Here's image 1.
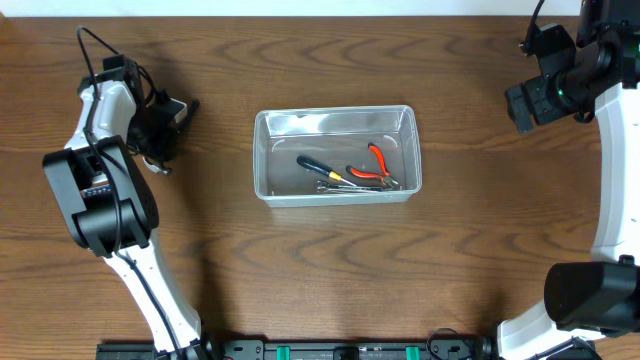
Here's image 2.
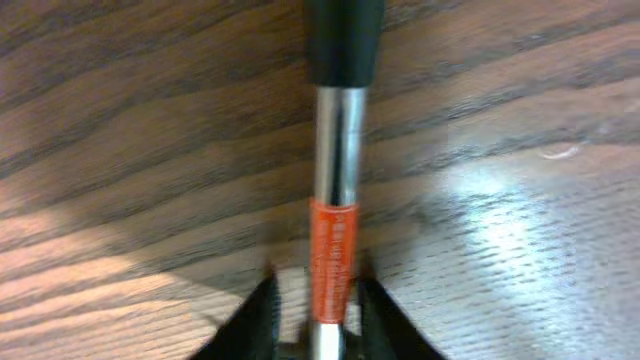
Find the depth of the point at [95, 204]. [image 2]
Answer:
~0.086 meters
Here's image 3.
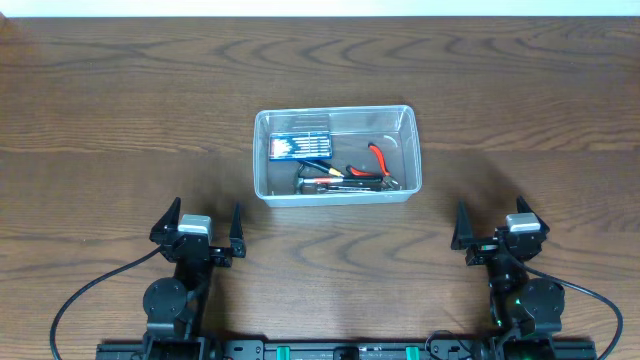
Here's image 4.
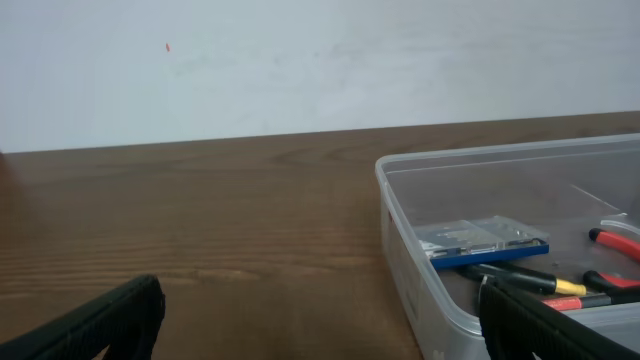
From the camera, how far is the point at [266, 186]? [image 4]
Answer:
~0.460 meters
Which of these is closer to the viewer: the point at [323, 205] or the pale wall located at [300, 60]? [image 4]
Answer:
the point at [323, 205]
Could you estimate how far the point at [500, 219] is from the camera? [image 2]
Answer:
~0.084 meters
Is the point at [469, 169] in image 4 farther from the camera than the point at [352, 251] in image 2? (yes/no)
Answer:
yes
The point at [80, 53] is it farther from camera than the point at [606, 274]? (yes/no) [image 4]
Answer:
yes
